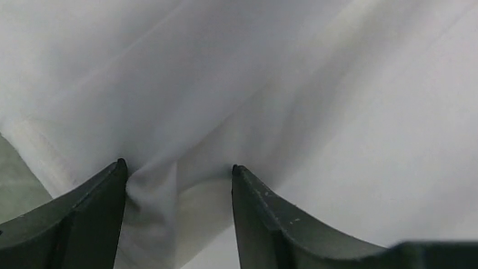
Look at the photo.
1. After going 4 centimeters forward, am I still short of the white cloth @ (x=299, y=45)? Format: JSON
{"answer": false}
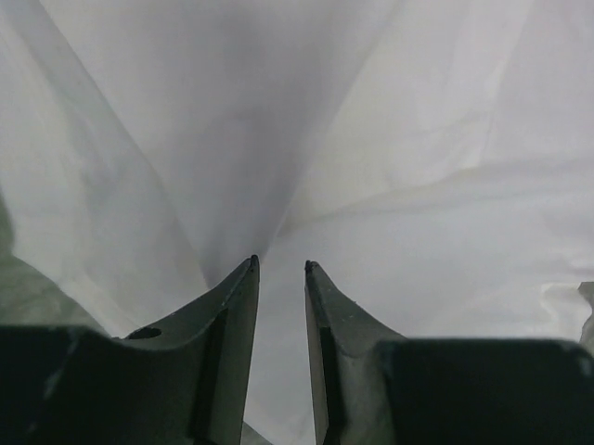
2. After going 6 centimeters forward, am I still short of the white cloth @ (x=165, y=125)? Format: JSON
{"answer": false}
